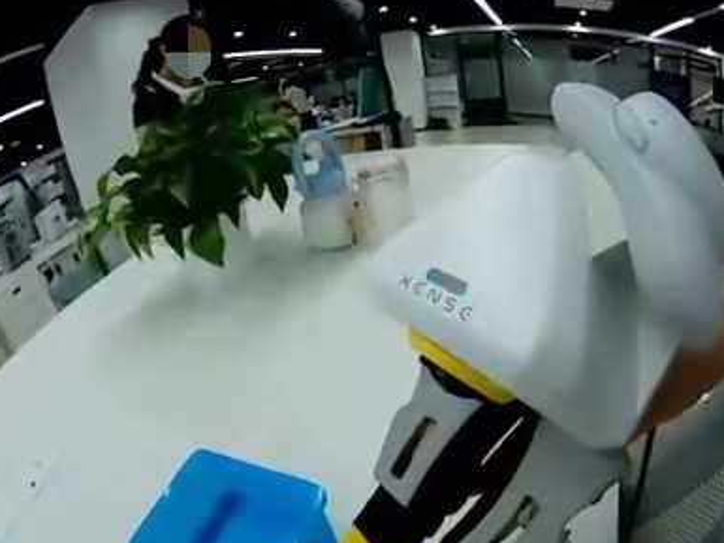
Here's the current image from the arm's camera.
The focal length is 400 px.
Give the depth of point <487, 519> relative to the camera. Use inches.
Looks like 4.2 inches.
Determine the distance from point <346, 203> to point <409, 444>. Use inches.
Around 21.7 inches.
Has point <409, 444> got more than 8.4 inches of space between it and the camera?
No
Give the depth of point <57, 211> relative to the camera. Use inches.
I'd estimate 94.3 inches.
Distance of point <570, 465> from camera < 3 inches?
No
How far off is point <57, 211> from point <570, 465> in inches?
That's roughly 133.0 inches.
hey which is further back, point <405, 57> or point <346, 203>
I think point <405, 57>.
